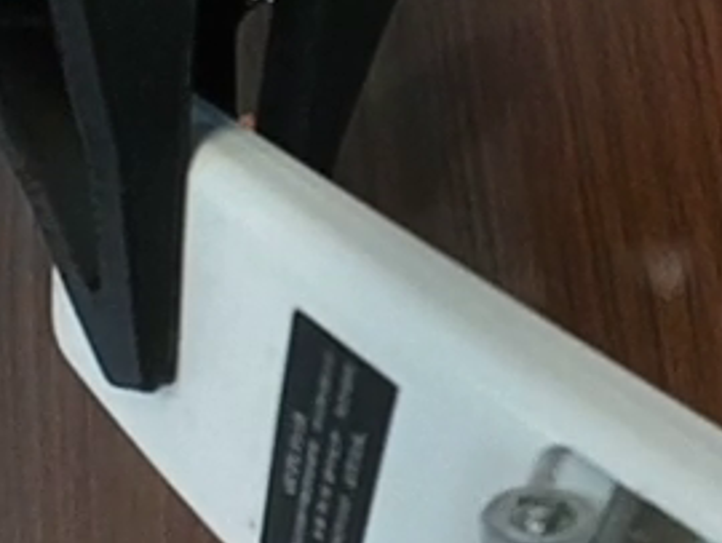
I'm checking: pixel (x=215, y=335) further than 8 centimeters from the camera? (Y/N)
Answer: Y.
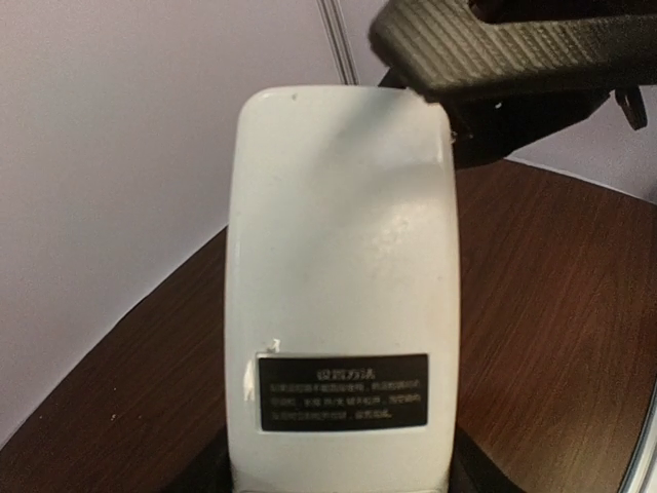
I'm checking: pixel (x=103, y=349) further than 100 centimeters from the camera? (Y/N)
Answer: N.
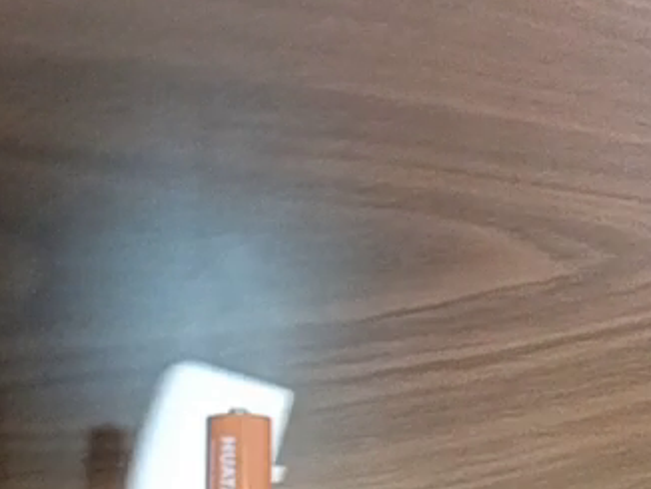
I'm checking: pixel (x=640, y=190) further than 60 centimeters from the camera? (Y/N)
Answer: N.
